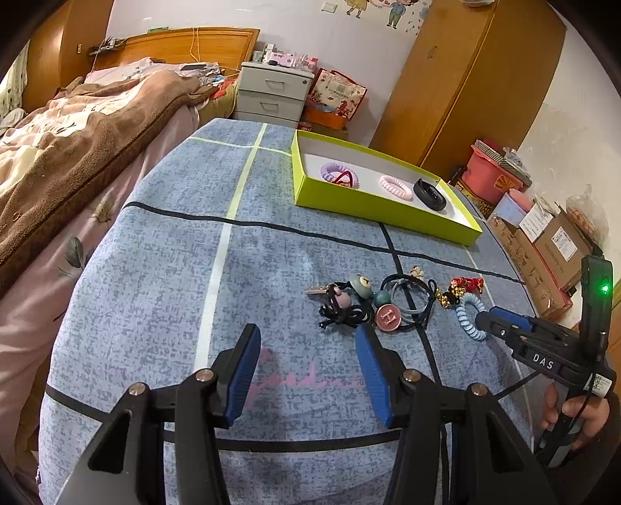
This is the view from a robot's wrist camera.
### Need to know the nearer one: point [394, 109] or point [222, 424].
Closer: point [222, 424]

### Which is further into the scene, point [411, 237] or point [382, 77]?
Point [382, 77] is farther.

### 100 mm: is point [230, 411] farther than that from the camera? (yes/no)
no

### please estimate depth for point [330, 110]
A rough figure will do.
It's roughly 1349 mm from the lens.

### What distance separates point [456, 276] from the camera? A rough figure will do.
The camera is 236 mm from point [456, 276].

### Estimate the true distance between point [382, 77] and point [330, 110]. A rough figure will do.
It's about 512 mm.

